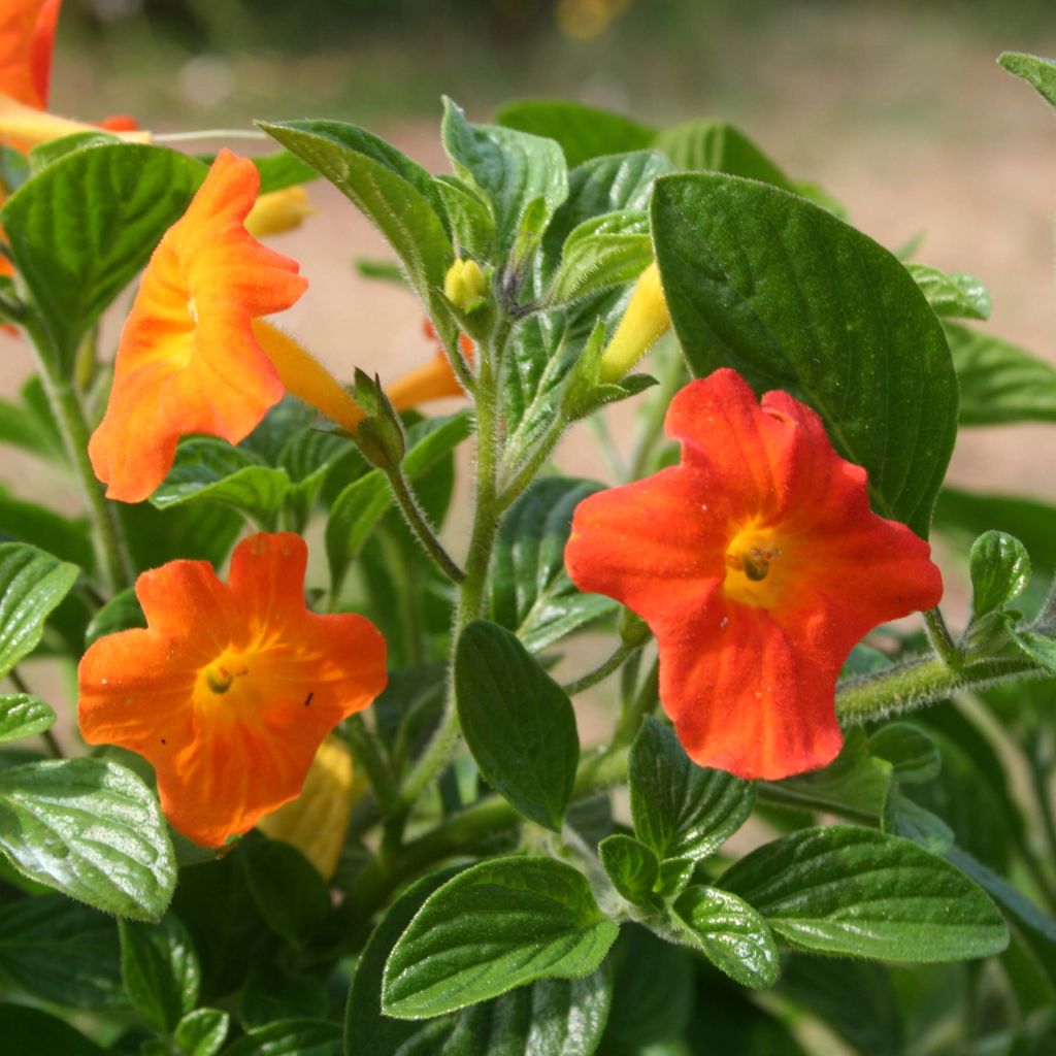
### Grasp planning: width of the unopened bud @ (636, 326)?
0.4 cm

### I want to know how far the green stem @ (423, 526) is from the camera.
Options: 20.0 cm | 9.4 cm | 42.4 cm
20.0 cm

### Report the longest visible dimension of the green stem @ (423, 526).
1.2 cm

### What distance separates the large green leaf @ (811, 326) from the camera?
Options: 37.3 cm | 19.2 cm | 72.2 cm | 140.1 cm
19.2 cm

